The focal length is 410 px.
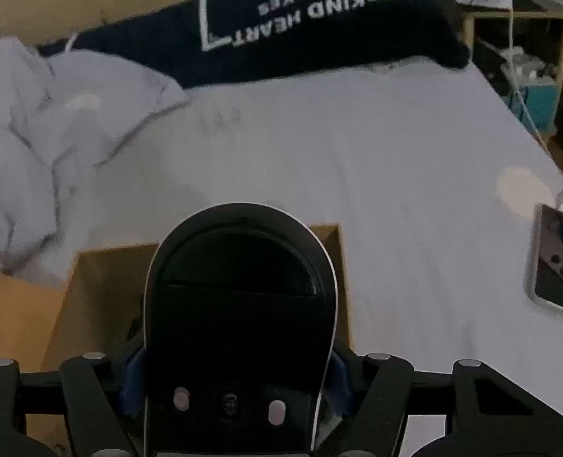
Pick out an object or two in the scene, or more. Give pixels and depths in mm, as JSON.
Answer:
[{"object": "open orange box", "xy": [97, 287], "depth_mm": 448}, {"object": "dark navy pillow", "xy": [295, 14], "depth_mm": 748}, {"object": "black computer mouse", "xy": [239, 310], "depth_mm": 105}, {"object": "bed", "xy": [379, 155], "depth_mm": 601}, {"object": "phone", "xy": [557, 268], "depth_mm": 433}]

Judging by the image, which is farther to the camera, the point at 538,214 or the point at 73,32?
the point at 73,32

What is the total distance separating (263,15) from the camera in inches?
30.46

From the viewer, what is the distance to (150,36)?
2.691 ft

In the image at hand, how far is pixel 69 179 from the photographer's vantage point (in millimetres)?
668

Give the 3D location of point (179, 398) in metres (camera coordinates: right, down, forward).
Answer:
(-0.026, 0.045, 0.102)

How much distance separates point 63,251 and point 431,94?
0.665 m

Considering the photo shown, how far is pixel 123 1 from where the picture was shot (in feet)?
3.027

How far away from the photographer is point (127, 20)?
0.855 m

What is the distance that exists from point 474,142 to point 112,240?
0.568 meters

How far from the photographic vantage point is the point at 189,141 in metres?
0.702

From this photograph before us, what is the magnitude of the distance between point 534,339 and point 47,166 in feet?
2.466

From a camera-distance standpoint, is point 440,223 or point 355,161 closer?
point 440,223

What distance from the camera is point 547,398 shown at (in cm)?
34.6

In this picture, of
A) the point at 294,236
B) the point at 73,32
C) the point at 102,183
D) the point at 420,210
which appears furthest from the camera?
the point at 73,32

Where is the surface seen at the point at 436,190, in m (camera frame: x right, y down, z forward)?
(0.211, -0.052, 0.542)

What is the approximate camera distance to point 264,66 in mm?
784

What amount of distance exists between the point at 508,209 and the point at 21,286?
2.121 feet
